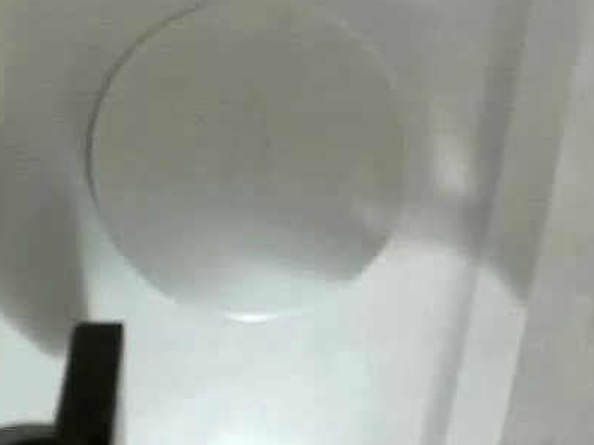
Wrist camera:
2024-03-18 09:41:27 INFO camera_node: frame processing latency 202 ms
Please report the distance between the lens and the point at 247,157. approximately 7.0 inches
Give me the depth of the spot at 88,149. approximately 6.9 inches
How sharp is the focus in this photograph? Soft and rather blurry.
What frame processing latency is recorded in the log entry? The recorded frame processing latency is 202 ms.
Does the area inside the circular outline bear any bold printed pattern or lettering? No, the area inside the circle appears plain, with no bold pattern or lettering.
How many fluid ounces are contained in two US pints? 32 US fluid ounces.
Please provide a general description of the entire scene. The photograph shows a close view of a pale, smooth surface with a large circular outline and a raised or stepped edge toward the right. Soft shadows fall across the upper part and the left side, while the lower part is brighter. A dark object, possibly part of the gripper, intrudes at the lower left corner.
